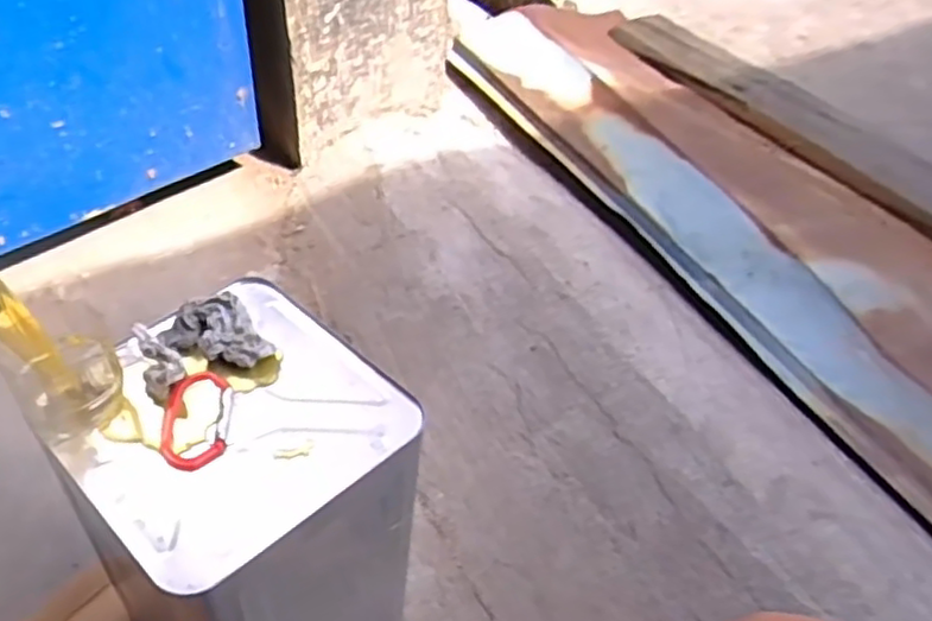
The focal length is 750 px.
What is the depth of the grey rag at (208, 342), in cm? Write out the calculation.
Edge pixels: (143, 380), (276, 348)
Real size ~ 10.8 cm
Size in pixels = sqrt((276 - 143)**2 + (380 - 348)**2) = 137 px
Depth = focal length * real size / size in pixels = 750 * 10.8 / 137 = 59.1 cm
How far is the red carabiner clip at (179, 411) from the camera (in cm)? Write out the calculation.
Edge pixels: (194, 372), (194, 471)
Real size ~ 7.4 cm
Size in pixels = 471 - 372 = 99 px
Depth = focal length * real size / size in pixels = 750 * 7.4 / 99 = 56.1 cm
